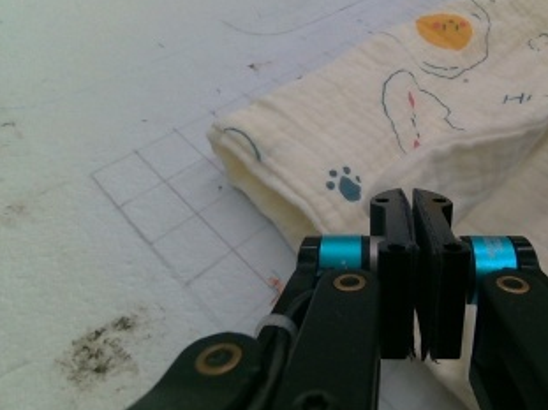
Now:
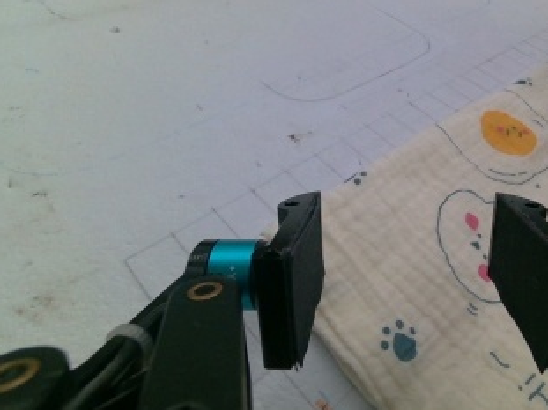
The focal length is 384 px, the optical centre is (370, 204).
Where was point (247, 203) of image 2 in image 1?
[207, 123]
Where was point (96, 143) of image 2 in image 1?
[61, 80]
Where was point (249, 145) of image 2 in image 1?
[209, 75]
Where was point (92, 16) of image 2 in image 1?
out of view
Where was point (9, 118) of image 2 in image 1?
out of view
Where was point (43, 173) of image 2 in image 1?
[10, 107]
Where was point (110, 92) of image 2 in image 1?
[73, 37]
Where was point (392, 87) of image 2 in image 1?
[352, 18]
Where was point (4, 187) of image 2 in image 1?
out of view
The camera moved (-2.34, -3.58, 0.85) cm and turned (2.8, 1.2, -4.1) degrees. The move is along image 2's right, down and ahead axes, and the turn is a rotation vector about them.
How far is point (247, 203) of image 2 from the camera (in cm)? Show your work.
Same point in image 1: (207, 123)
Lens distortion: small
Corrected for the turn = (207, 123) rotated by (-2.8, -1.2, 4.1) degrees = (205, 130)
Disparity in y = 130 − 203 = -73 px
Pixels from centre = 130 − 204 = -74 px
Depth = (focal length × move down − pixels from centre × move ahead) ÷ disparity = (384 × (-3.58) − (-74) × 0.85) ÷ (-73) = (-1374.72 − (-62.9)) ÷ (-73) = -1311.82 ÷ (-73) = 18.0 cm
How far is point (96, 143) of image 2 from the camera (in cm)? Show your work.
Same point in image 1: (61, 80)
Lens distortion: small
Corrected for the turn = (61, 80) rotated by (-2.8, -1.2, 4.1) degrees = (62, 77)
Disparity in y = 77 − 143 = -66 px
Pixels from centre = 77 − 204 = -127 px
Depth = (focal length × move down − pixels from centre × move ahead) ÷ disparity = (384 × (-3.58) − (-127) × 0.85) ÷ (-66) = (-1374.72 − (-107.95)) ÷ (-66) = -1266.77 ÷ (-66) = 19.2 cm
